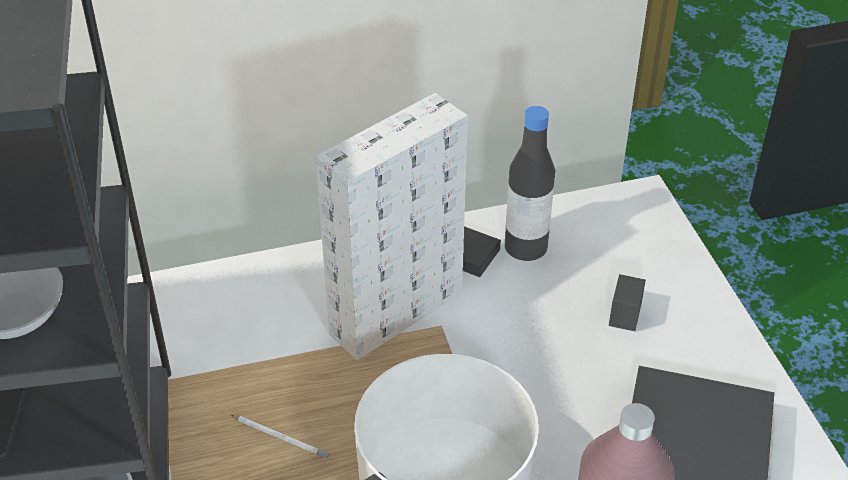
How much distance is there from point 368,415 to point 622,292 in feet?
1.268

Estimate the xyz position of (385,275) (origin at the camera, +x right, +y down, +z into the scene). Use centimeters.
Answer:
(-4.7, 4.3, 150.1)

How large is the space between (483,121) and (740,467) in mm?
675

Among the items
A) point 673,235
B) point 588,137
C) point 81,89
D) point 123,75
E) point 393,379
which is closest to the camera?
point 81,89

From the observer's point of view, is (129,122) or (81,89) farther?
(129,122)

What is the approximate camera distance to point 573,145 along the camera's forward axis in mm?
1924

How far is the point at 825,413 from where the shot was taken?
2.423 meters

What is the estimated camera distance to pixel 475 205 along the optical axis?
1.953 m

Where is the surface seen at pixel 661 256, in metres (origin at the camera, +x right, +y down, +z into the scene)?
(0.325, 0.023, 1.697)

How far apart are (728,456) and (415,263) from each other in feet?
1.427

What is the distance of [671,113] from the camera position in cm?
310.7

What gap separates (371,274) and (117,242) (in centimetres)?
33.4

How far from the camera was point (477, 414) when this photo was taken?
4.829 ft

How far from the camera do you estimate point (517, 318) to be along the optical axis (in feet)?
5.294

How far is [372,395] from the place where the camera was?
1.391 meters

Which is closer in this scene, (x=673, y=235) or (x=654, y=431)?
(x=654, y=431)

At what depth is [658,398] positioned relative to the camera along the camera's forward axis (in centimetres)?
146.6
